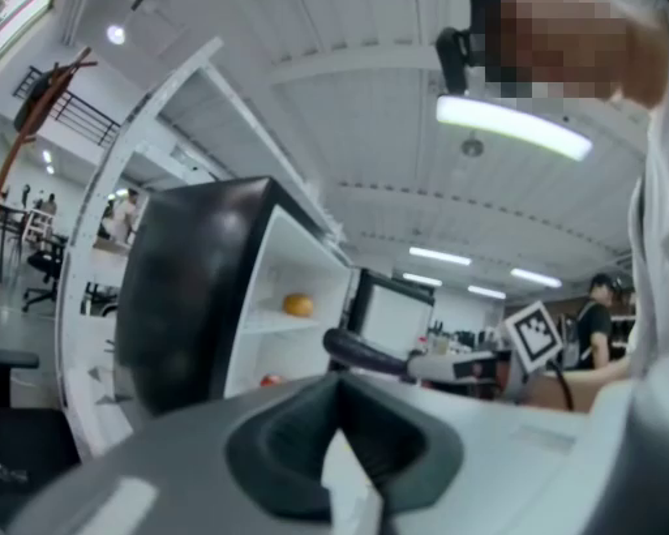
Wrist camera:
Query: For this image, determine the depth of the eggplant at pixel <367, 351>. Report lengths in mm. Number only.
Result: 235
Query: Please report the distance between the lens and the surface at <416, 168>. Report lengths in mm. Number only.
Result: 2135
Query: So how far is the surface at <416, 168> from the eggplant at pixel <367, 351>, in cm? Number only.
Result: 248.8
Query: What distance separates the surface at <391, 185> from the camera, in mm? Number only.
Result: 2635
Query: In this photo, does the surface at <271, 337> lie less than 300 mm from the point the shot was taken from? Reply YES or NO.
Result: NO
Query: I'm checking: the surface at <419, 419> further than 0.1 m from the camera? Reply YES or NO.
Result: NO
